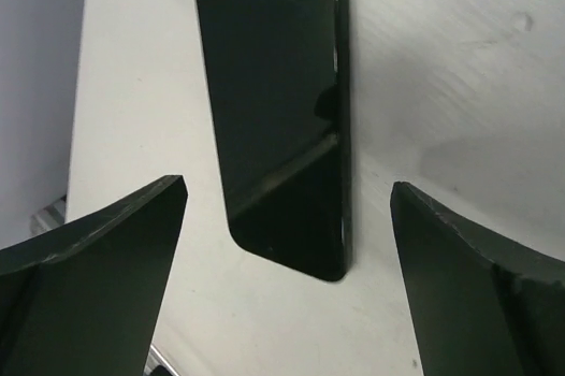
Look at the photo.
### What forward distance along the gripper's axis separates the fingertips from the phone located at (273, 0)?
~2.5 in

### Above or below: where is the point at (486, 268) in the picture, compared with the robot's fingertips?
below

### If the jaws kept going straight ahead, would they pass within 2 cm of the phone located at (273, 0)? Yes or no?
no

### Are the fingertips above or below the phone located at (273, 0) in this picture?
below

